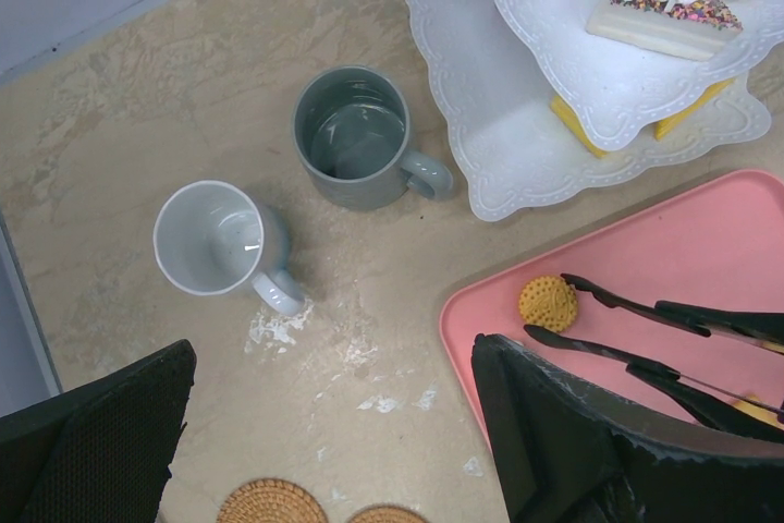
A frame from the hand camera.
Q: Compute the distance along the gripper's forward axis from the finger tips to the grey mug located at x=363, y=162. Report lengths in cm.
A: 27.3 cm
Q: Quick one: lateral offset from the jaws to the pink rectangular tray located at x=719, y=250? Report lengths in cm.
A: 30.4 cm to the right
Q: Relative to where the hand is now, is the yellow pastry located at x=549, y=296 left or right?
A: right
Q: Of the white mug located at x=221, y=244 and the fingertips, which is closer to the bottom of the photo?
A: the fingertips
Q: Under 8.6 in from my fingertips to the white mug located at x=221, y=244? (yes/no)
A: no
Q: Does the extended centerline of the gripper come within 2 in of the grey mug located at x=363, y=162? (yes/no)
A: no
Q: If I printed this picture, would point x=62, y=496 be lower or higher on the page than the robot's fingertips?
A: lower
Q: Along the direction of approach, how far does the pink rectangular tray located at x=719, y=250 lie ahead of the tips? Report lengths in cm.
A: 18.9 cm
